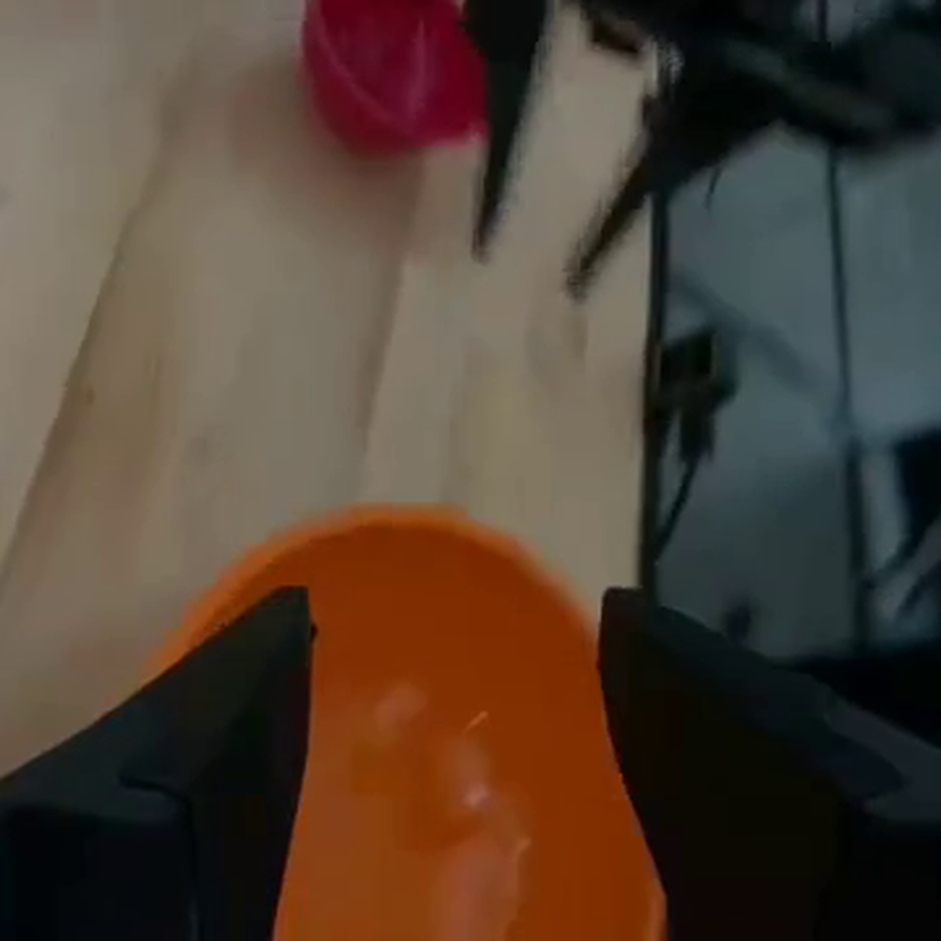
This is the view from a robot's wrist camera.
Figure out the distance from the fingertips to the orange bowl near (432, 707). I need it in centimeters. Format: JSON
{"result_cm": 27.3}
